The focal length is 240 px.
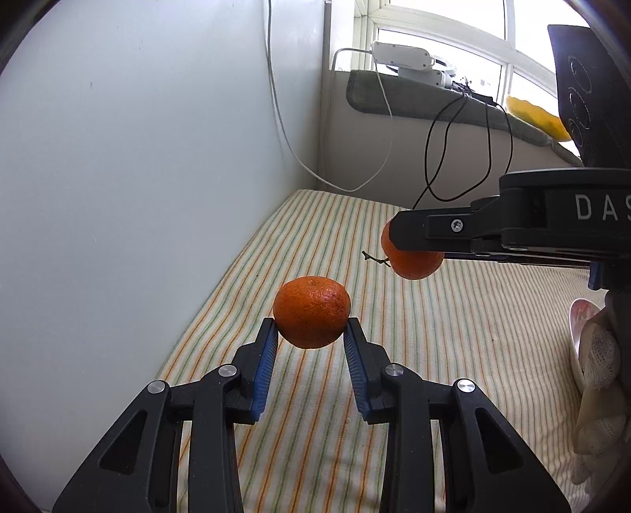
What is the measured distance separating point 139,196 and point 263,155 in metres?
0.16

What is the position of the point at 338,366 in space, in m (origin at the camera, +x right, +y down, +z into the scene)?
(0.019, 0.073, 0.157)

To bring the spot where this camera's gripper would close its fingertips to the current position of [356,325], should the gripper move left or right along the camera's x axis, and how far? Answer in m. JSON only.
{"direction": "right", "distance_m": 0.022}

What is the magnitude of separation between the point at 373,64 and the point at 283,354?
1.745 ft

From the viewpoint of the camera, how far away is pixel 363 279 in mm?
222

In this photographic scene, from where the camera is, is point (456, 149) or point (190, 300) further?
point (456, 149)

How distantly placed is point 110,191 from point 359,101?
0.41 m

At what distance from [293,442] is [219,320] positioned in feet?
0.36

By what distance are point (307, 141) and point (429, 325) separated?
13.00 inches

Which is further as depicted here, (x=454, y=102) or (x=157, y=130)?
(x=454, y=102)

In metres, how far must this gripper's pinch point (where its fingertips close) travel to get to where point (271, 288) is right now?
0.09

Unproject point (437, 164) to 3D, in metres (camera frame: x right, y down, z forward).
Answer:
(0.227, -0.175, 0.370)

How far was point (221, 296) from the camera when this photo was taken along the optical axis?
201 mm

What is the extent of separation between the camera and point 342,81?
0.35 metres

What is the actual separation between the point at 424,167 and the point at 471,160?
0.320ft

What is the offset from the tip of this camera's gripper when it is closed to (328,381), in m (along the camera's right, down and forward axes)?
(0.012, 0.045, 0.018)

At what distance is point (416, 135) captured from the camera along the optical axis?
36.2 cm

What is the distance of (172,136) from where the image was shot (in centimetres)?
11.7

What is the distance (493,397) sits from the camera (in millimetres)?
125

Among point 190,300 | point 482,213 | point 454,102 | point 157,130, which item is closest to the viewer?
point 482,213

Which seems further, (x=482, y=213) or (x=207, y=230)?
(x=207, y=230)

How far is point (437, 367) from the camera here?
0.15 m

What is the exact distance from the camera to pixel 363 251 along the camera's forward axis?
0.25 m

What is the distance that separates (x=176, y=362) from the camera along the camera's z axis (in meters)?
0.15

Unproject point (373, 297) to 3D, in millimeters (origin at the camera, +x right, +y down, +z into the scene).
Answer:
(54, 31, 206)

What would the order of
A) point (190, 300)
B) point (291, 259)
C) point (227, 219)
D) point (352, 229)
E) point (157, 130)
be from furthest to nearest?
point (352, 229) > point (291, 259) > point (227, 219) > point (190, 300) > point (157, 130)

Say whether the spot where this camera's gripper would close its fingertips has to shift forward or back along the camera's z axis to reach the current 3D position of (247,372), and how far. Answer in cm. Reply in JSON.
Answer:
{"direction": "back", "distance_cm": 5.4}
